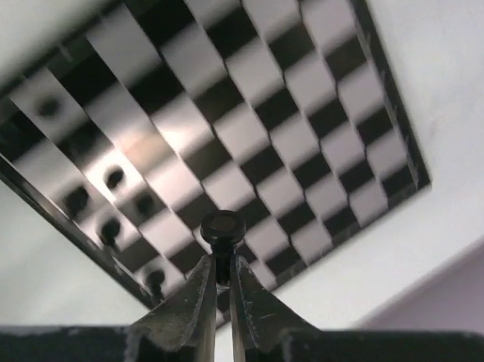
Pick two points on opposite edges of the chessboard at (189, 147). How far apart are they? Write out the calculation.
True size ≈ 27.9 cm
Edges: (66, 234), (372, 20)
Size in the image = √((372 - 66)² + (234 - 20)²) = 373 px
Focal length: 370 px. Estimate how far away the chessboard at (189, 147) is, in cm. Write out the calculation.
Distance from the camera = focal length · true size / size in the image = 370 · 27.9 / 373 = 27.7 cm
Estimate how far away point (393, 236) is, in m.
0.381
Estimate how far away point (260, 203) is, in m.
0.311
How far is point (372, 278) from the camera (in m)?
0.402
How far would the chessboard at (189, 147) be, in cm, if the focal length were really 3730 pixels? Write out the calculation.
Distance from the camera = focal length · true size / size in the image = 3730 · 27.9 / 373 = 279.0 cm
